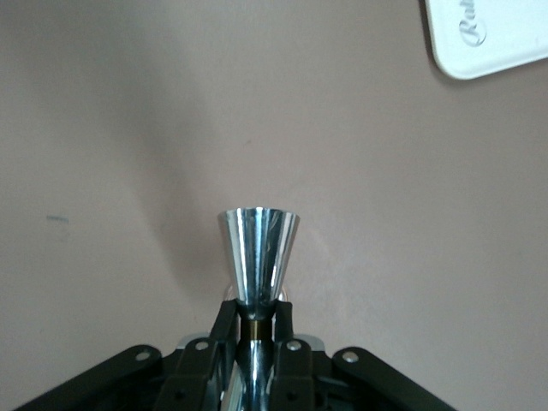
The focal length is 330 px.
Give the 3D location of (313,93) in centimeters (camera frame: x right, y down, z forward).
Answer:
(3.6, -11.2, 32.3)

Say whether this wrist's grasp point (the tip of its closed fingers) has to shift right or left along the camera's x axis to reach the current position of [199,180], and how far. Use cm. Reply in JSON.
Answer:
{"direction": "left", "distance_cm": 6.5}

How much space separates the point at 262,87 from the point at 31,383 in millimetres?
385

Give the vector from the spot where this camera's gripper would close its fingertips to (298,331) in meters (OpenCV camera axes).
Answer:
(0.035, 0.075, 0.207)

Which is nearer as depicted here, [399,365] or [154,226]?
[154,226]

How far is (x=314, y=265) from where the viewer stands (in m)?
0.36

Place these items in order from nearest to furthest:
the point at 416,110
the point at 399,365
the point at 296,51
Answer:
the point at 296,51 < the point at 416,110 < the point at 399,365

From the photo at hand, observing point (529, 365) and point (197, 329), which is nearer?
point (197, 329)

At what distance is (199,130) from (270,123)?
0.07m

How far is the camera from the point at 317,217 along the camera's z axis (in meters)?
0.35

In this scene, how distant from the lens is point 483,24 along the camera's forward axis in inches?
12.82

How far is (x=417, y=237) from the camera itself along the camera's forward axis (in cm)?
36.5

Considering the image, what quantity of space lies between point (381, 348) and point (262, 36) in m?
0.36

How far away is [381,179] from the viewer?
347 millimetres

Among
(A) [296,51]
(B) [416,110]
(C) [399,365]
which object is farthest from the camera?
(C) [399,365]

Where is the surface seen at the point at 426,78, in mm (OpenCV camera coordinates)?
(151, -132, 332)

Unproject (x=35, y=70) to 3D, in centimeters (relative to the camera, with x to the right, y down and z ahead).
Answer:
(-21.3, -12.2, 29.1)

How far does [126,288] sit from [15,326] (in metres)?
0.12

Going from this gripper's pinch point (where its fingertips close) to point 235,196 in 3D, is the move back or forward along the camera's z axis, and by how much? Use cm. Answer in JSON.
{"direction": "forward", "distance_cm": 16.9}

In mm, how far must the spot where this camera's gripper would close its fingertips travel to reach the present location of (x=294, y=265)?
193

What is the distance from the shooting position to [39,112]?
0.977 ft

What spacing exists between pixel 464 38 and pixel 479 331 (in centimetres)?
33.2

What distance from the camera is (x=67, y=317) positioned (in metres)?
0.34

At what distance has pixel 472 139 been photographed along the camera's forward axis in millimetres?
350

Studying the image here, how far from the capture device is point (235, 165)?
0.33 meters

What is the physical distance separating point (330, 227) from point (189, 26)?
23.5cm

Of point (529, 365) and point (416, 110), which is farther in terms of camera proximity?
point (529, 365)
